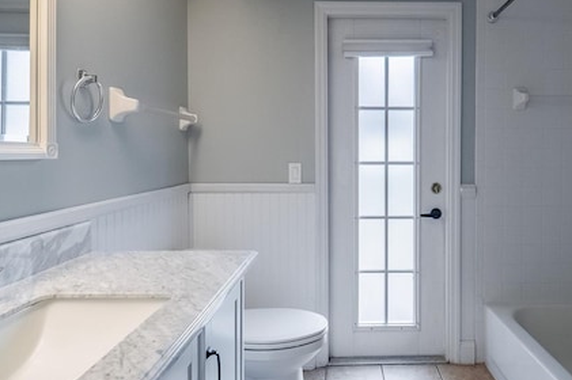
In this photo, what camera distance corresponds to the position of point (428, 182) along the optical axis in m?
2.16

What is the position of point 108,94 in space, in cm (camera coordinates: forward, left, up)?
(150, 62, 35)

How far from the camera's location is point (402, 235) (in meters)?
2.21

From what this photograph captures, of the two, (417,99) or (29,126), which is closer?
(29,126)

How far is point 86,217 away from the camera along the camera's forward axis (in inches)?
54.6

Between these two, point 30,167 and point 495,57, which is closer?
point 30,167

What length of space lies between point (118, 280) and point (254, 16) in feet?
5.20

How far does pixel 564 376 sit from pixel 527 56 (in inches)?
62.3

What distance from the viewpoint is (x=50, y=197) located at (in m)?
1.25

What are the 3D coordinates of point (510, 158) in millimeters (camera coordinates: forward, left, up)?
(2028, -1250, 177)

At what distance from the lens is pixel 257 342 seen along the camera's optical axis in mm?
1662

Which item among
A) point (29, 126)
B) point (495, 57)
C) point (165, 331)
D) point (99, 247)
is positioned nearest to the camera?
point (165, 331)

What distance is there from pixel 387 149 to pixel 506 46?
34.0 inches

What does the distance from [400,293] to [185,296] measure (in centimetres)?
159

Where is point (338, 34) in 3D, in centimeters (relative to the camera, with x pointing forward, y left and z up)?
(214, -30, 87)

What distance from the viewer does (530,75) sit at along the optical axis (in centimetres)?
197

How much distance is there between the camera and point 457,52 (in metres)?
2.00

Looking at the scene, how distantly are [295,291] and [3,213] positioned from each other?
4.73ft

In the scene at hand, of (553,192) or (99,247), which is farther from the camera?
(553,192)

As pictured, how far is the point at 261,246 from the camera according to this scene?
2.24m

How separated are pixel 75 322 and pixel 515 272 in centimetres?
206

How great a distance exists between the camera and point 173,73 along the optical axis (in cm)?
202

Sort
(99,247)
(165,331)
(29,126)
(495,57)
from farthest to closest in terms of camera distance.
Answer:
(495,57) > (99,247) > (29,126) > (165,331)
